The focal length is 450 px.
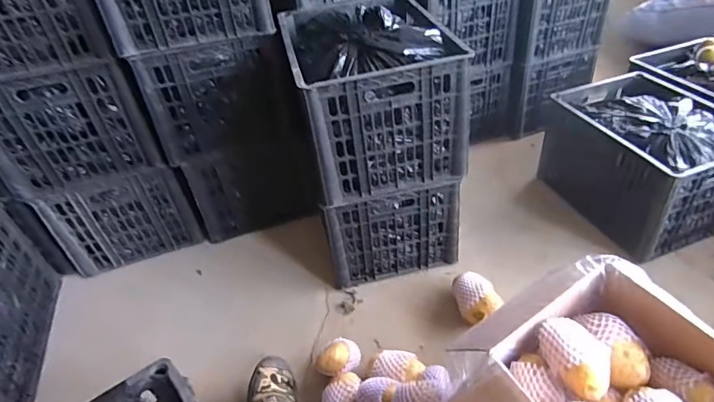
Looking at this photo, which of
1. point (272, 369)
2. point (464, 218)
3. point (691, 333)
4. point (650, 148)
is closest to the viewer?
point (691, 333)

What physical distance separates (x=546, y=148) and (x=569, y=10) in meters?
0.435

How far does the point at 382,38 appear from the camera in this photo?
36.86 inches

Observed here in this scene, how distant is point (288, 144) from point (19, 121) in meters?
0.584

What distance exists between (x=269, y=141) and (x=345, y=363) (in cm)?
63.2

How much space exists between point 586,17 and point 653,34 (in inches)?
29.16

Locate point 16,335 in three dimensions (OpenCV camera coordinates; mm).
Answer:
(-764, 307, 1068)

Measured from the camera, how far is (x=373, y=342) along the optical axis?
3.406ft

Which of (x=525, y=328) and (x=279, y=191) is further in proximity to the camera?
(x=279, y=191)

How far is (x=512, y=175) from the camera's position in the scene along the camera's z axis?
1384 millimetres

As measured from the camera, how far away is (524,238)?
48.40 inches

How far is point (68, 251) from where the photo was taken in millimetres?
1232

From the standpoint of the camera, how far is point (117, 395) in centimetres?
70.3

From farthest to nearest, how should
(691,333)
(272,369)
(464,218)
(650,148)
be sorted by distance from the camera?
(464,218) > (650,148) > (272,369) > (691,333)

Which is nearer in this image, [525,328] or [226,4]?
[525,328]

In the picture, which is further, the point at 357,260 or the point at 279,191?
the point at 279,191

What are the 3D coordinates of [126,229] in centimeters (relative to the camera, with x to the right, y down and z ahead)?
(-61.0, 7.9, 125.8)

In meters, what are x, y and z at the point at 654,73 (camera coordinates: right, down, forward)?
(0.882, -0.375, 1.296)

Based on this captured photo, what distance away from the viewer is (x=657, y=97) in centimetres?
119.3

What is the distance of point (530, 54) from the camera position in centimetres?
141.2

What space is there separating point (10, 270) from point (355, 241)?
797 millimetres

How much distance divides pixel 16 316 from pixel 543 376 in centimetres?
114.3

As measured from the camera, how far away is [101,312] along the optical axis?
1190 mm
